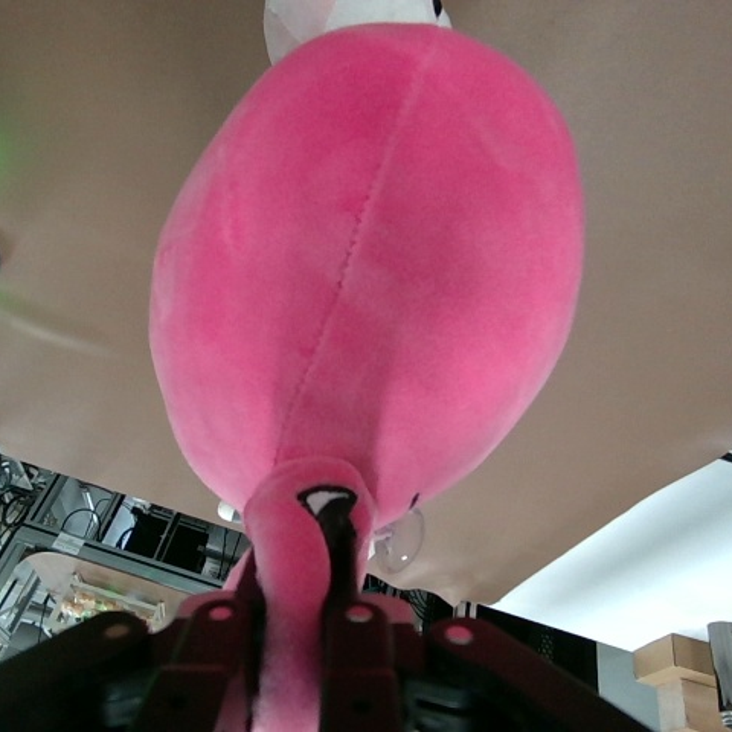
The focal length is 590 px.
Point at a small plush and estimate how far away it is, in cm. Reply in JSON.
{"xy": [369, 260], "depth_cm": 16.1}
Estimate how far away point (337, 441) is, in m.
0.158
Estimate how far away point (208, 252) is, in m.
0.172
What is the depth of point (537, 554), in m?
1.052
